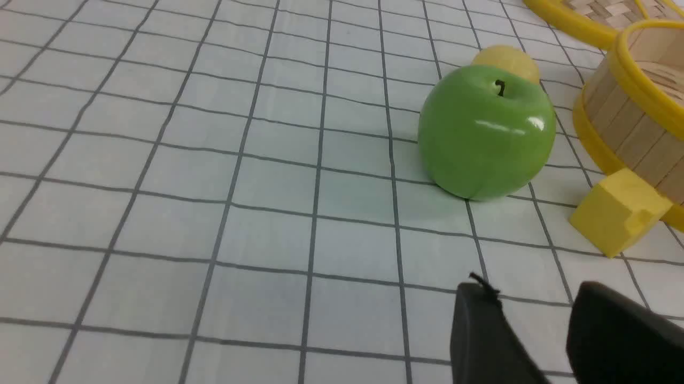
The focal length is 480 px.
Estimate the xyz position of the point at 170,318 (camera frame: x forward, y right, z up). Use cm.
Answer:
(20.5, -7.4, -5.1)

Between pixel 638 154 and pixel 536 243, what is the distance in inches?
4.24

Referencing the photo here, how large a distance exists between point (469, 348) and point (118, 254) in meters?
0.181

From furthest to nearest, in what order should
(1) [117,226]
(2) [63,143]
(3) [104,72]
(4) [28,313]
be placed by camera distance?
(3) [104,72], (2) [63,143], (1) [117,226], (4) [28,313]

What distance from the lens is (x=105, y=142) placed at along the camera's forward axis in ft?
0.872

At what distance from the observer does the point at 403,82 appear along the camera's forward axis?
37.1 cm

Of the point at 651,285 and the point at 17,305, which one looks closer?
the point at 17,305

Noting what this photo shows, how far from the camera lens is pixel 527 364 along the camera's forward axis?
8.6 centimetres

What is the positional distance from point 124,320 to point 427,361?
0.131 metres

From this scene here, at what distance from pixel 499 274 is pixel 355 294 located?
0.082 m

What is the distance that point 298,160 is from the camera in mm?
287

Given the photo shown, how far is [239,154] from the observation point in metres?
0.280

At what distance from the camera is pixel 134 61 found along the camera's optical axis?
32.0cm

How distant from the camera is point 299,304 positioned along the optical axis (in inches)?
8.75

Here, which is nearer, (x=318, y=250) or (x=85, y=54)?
(x=318, y=250)

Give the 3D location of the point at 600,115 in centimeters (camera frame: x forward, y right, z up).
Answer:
(35.1, 18.5, 6.0)

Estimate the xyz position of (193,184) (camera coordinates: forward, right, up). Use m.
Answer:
(0.258, -0.081, 0.007)

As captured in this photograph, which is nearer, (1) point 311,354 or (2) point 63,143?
(1) point 311,354

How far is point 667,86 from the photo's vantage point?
0.387 meters

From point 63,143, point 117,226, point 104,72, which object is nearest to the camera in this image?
point 117,226

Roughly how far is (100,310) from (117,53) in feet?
0.639

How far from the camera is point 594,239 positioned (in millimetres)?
288

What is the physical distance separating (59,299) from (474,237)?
0.206m
